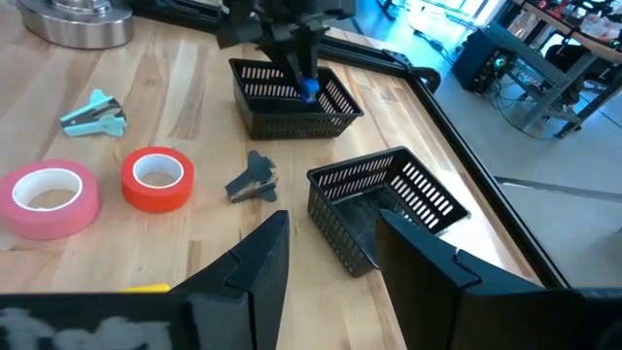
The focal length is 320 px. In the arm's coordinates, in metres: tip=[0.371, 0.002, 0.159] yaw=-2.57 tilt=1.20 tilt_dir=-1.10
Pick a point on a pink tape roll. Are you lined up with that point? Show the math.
Pink tape roll: at (33, 223)
Spot straight below the gripper: below the picture
Error right in the picture ≈ -0.175 m
Error up in the picture ≈ 0.071 m
Picture right, in the arm's axes = (cos(yaw), sin(yaw)) = (cos(-2.57), sin(-2.57)) = (-0.841, -0.541)
Picture up, in the arm's axes = (-sin(yaw), cos(yaw)) = (0.541, -0.841)
Move = error right × picture right + error up × picture up = -0.175 × (-0.841, -0.541) + 0.071 × (0.541, -0.841) = (0.186, 0.035) m
Target = tip + move = (0.371, 0.002) + (0.186, 0.035) = (0.557, 0.037) m
Distance to move = √(0.186² + 0.035²) = 0.189 m
Lined up (within 0.02 m)? 0.189 ≥ 0.02, so no
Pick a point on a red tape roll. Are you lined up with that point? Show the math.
Red tape roll: at (150, 159)
Spot straight below the gripper: below the picture
Error right in the picture ≈ -0.127 m
Error up in the picture ≈ 0.158 m
Picture right, in the arm's axes = (cos(yaw), sin(yaw)) = (cos(-2.57), sin(-2.57)) = (-0.841, -0.541)
Picture up, in the arm's axes = (-sin(yaw), cos(yaw)) = (0.541, -0.841)
Move = error right × picture right + error up × picture up = -0.127 × (-0.841, -0.541) + 0.158 × (0.541, -0.841) = (0.192, -0.064) m
Target = tip + move = (0.371, 0.002) + (0.192, -0.064) = (0.563, -0.062) m
Distance to move = √(0.192² + (-0.064)²) = 0.202 m
Lined up (within 0.02 m)? 0.202 ≥ 0.02, so no
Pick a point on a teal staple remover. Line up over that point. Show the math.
Teal staple remover: at (95, 118)
Spot straight below the gripper: below the picture
Error right in the picture ≈ -0.193 m
Error up in the picture ≈ 0.199 m
Picture right, in the arm's axes = (cos(yaw), sin(yaw)) = (cos(-2.57), sin(-2.57)) = (-0.841, -0.541)
Picture up, in the arm's axes = (-sin(yaw), cos(yaw)) = (0.541, -0.841)
Move = error right × picture right + error up × picture up = -0.193 × (-0.841, -0.541) + 0.199 × (0.541, -0.841) = (0.270, -0.063) m
Target = tip + move = (0.371, 0.002) + (0.270, -0.063) = (0.641, -0.061) m
Distance to move = √(0.270² + (-0.063)²) = 0.277 m
Already lined up (within 0.02 m)? 0.277 ≥ 0.02, so no
